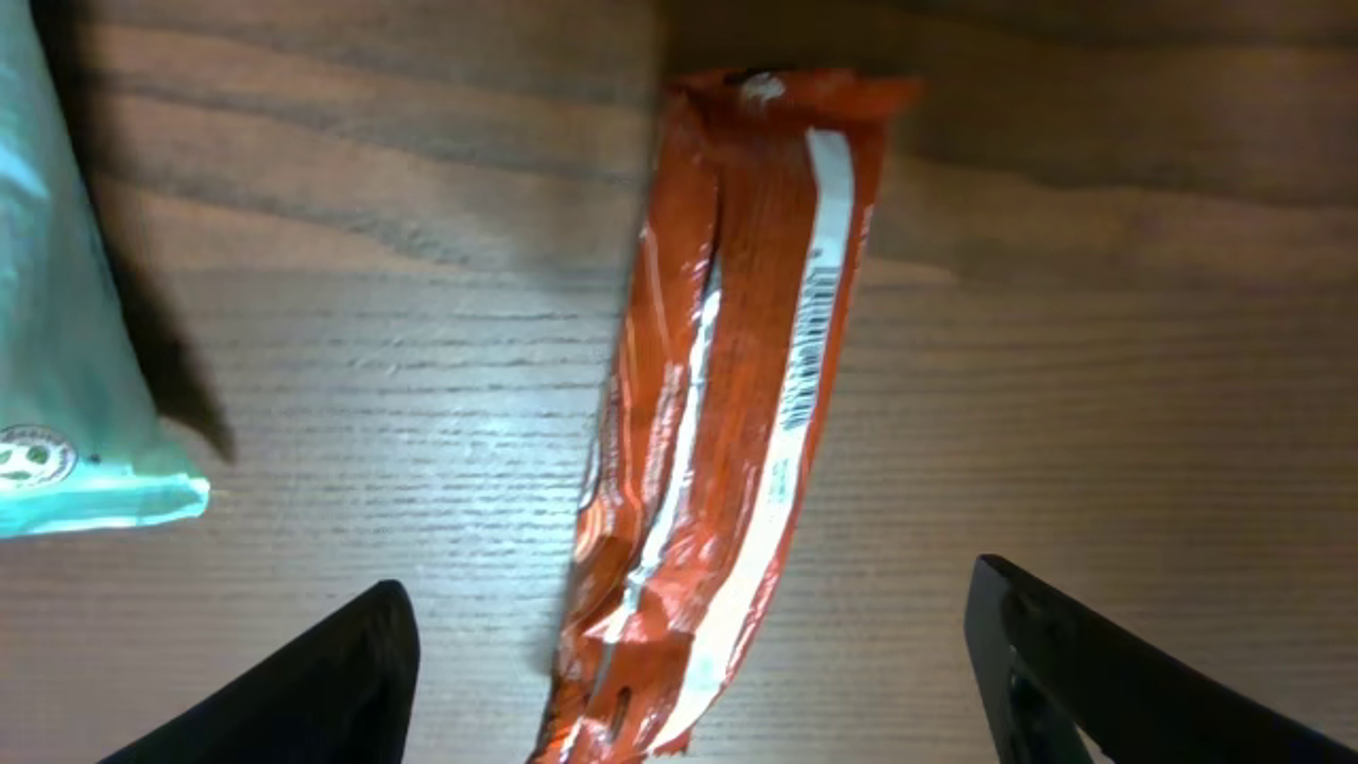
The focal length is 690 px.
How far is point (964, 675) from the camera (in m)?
0.190
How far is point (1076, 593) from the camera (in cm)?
18.0
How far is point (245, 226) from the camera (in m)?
0.133
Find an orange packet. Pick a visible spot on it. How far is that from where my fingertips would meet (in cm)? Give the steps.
Where the fingertips would meet: at (671, 631), depth ≈ 9.5 cm
Orange packet: at (775, 134), depth ≈ 10.6 cm
Ahead = object depth − fingertip depth = 10.6 − 9.5 = 1.1 cm
Right of the fingertips ≈ 1.6 cm
Down from the fingertips ≈ -7.2 cm
Distance = √(ahead² + right² + down²) = √(1.1² + 1.6² + (-7.2)²) = 7.5 cm
